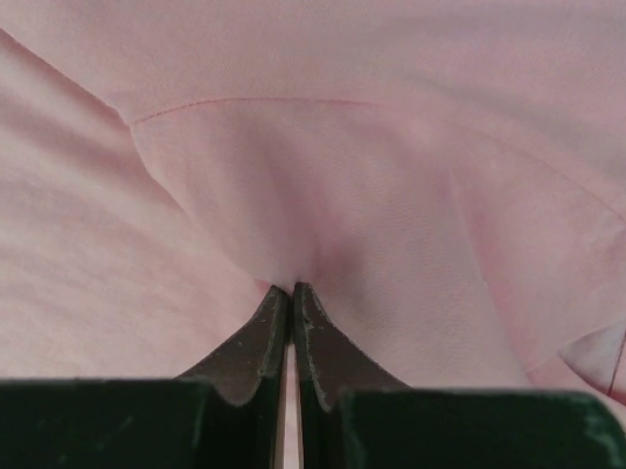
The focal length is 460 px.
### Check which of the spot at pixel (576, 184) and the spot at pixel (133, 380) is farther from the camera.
I'd go with the spot at pixel (576, 184).

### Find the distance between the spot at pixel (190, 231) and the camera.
About 16.4 cm from the camera.

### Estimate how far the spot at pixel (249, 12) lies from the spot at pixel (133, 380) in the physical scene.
Estimated: 12.6 cm.

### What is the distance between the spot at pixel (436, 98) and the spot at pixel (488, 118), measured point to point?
Around 1.9 cm.

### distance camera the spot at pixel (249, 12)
13.4 cm.

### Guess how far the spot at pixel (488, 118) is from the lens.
Close to 15.0 cm.

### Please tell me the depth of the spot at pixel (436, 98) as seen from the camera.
Roughly 14.7 cm.

